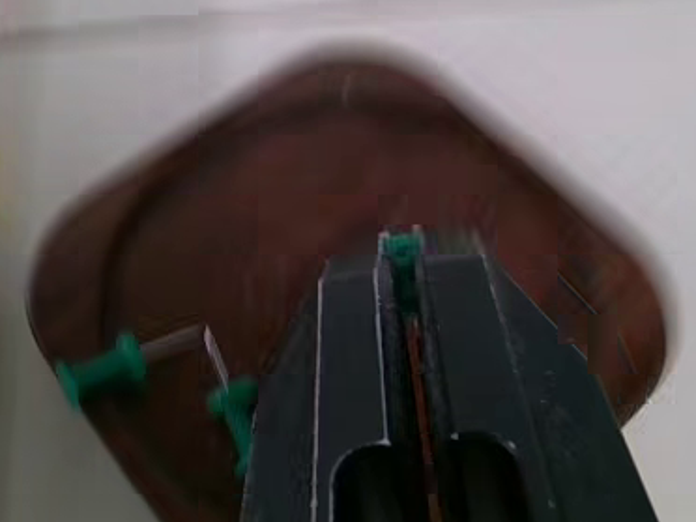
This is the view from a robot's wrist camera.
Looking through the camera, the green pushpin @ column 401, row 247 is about 0.090 metres away.
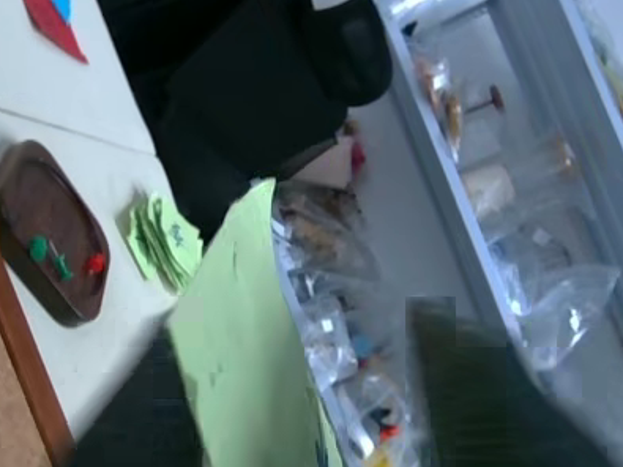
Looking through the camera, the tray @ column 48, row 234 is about 0.304 metres away.
